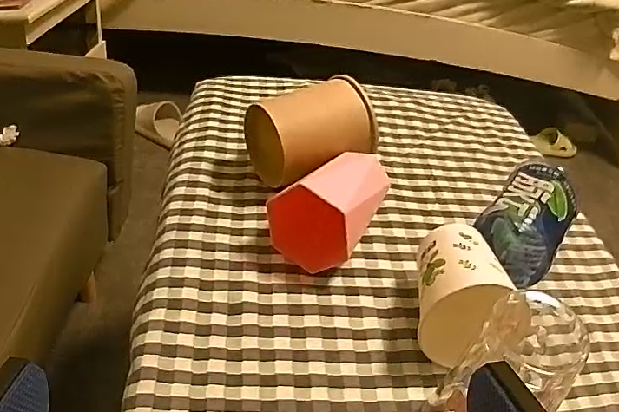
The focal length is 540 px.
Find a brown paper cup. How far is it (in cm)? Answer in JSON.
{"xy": [298, 128], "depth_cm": 41.5}
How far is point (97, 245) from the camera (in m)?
0.880
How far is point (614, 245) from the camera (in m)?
1.244
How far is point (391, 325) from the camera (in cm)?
34.7
